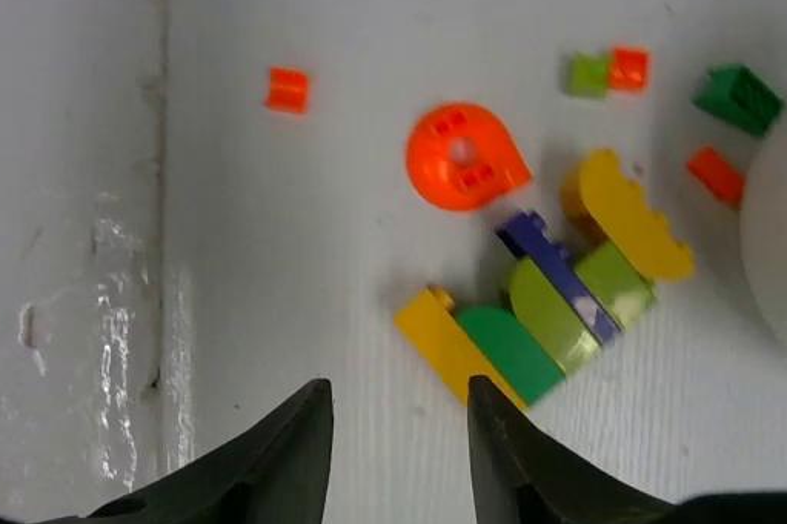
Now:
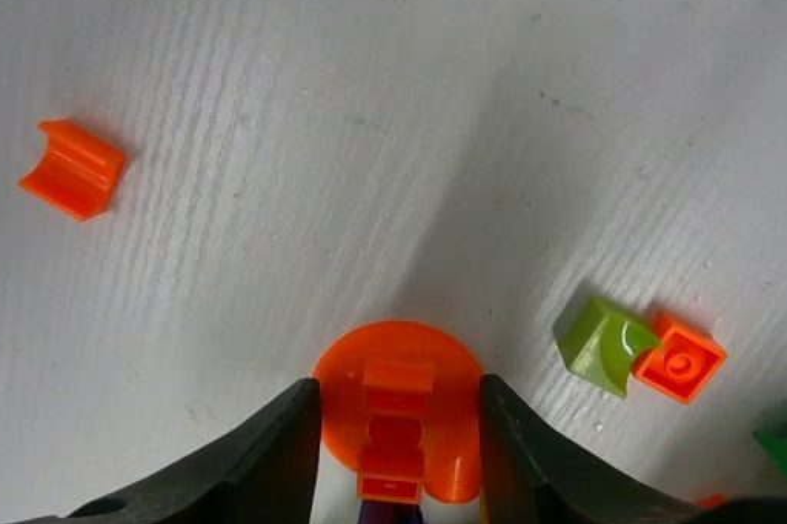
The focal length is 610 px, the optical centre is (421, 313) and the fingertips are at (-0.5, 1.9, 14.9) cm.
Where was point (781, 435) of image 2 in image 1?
[707, 94]
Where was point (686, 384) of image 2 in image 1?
[639, 81]
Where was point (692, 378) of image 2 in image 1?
[640, 76]
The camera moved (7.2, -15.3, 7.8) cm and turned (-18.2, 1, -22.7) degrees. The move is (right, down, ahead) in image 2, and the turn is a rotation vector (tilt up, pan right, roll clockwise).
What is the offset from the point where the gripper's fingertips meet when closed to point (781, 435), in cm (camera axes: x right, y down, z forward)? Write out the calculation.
In image 1: (707, 94)
Lens distortion: small
Corrected for the turn = (707, 94) rotated by (18.2, -1, 22.7) degrees = (848, 4)
Parallax in y = 4 − 435 = -431 px
Pixels from centre = 4 − 313 = -309 px
Depth = (focal length × move down − pixels from centre × move ahead) / parallax = (610 × (-15.3) − (-309) × 7.8) / (-431) = (-9333 − (-2410.2)) / (-431) = -6922.8 / (-431) = 16.1 cm
Right of the camera = (x − centre x) × depth / focal length = (781 − 421) × 16.1 / 610 = 9.5 cm
Down from the camera = (y − centre y) × depth / focal length = (435 − 313) × 16.1 / 610 = 3.2 cm
From the fingertips = (right, down, depth) − fingertips = (9.5, 3.2, 16.1) − (-0.5, 1.9, 14.9) = (10.0, 1.3, 1.2) cm
Between the fingers? no
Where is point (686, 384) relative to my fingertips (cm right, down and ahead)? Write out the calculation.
In image 1: (639, 81)
Lens distortion: small
Corrected for the turn = (639, 81) rotated by (18.2, -1, 22.7) degrees = (788, -44)
Parallax in y = -44 − 384 = -428 px
Pixels from centre = -44 − 313 = -357 px
Depth = (focal length × move down − pixels from centre × move ahead) / parallax = (610 × (-15.3) − (-357) × 7.8) / (-428) = (-9333 − (-2784.6)) / (-428) = -6548.4 / (-428) = 15.3 cm
Right of the camera = (x − centre x) × depth / focal length = (686 − 421) × 15.3 / 610 = 6.6 cm
Down from the camera = (y − centre y) × depth / focal length = (384 − 313) × 15.3 / 610 = 1.8 cm
From the fingertips = (right, down, depth) − fingertips = (6.6, 1.8, 15.3) − (-0.5, 1.9, 14.9) = (7.1, -0.1, 0.4) cm
Between the fingers? no
